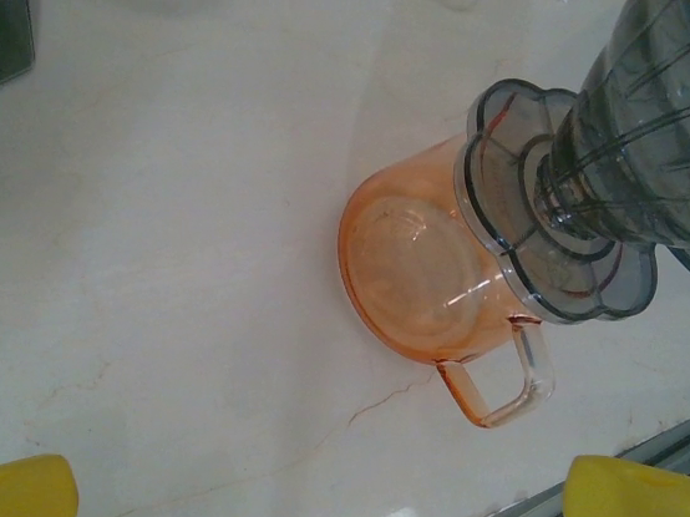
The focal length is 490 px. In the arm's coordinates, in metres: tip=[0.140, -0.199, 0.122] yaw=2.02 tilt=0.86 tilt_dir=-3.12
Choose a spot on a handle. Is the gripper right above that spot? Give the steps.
Handle: pixel (539, 376)
Going straight down, the gripper lands at: (196, 470)
Offset right in the image ≈ 0.105 m
Offset up in the image ≈ 0.031 m
Image right, in the arm's axes = (cos(yaw), sin(yaw)) = (cos(2.02), sin(2.02)) = (-0.434, 0.901)
Image up, in the arm's axes = (-sin(yaw), cos(yaw)) = (-0.901, -0.434)
Move = offset right × image right + offset up × image up = 0.105 × (-0.434, 0.901) + 0.031 × (-0.901, -0.434) = (-0.074, 0.081) m
Target = tip + move = (0.140, -0.199) + (-0.074, 0.081) = (0.066, -0.118) m
Distance to move = √((-0.074)² + 0.081²) = 0.110 m
Lined up (within 0.02 m)? 0.110 ≥ 0.02, so no
